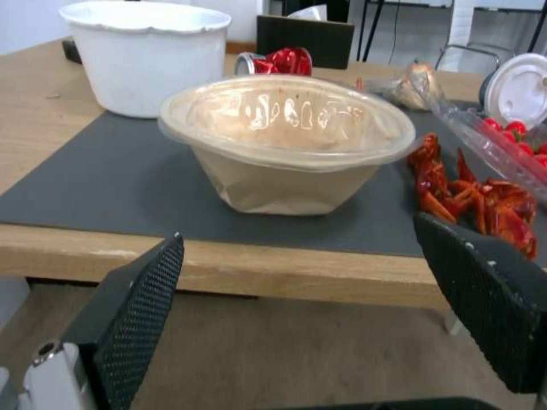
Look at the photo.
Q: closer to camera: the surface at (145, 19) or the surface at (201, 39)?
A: the surface at (201, 39)
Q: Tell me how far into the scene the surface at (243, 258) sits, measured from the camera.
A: 218 mm
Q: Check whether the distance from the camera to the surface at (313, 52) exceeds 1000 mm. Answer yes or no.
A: no
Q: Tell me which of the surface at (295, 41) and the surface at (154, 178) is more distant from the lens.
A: the surface at (295, 41)
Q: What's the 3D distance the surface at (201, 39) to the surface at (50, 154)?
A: 202 mm
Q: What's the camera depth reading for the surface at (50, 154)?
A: 306 mm
